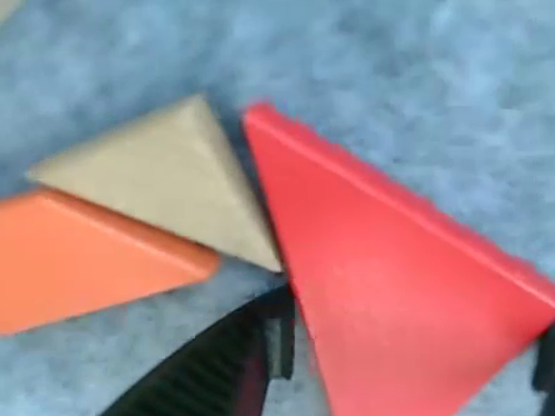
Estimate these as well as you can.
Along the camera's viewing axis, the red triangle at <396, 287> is 102 mm out.
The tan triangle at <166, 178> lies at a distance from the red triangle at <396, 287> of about 45 mm.
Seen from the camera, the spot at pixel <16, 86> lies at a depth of 105 mm.
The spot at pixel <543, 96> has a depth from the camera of 89 mm.
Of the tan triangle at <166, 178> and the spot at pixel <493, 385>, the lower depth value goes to the tan triangle at <166, 178>.
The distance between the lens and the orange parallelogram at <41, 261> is 112 mm.
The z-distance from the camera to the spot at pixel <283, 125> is 92 mm.
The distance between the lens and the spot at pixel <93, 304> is 115 mm.
